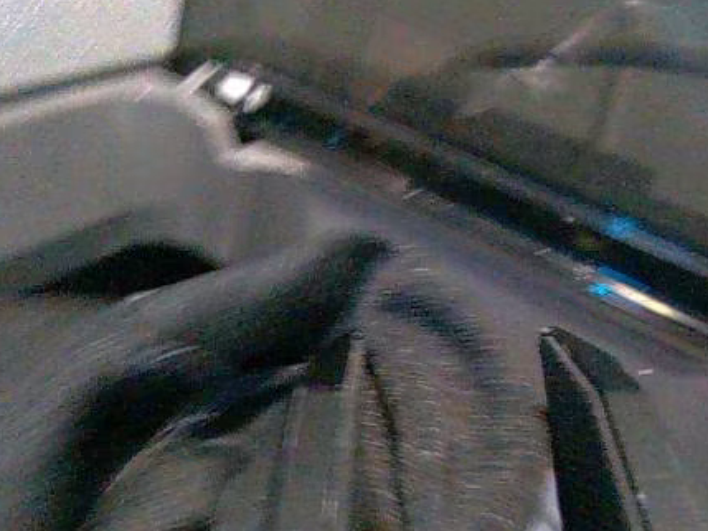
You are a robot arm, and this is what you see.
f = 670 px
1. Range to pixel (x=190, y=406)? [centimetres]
around 10.5 cm
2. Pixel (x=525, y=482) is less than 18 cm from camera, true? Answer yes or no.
yes
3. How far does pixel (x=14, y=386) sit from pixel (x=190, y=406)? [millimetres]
around 26 mm
